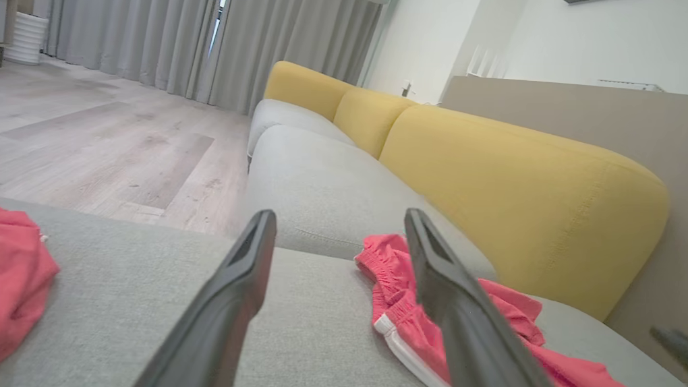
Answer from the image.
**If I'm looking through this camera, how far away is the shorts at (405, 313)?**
About 29 cm

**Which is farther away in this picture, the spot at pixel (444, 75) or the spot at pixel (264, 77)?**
The spot at pixel (264, 77)

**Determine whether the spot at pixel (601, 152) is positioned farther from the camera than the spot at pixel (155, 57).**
No

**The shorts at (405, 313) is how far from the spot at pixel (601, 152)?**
About 74 cm

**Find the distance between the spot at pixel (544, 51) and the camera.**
About 163 cm

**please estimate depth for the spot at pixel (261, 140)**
About 137 cm

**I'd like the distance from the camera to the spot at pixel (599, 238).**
About 71 cm

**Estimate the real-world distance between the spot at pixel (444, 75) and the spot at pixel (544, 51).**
About 50 cm

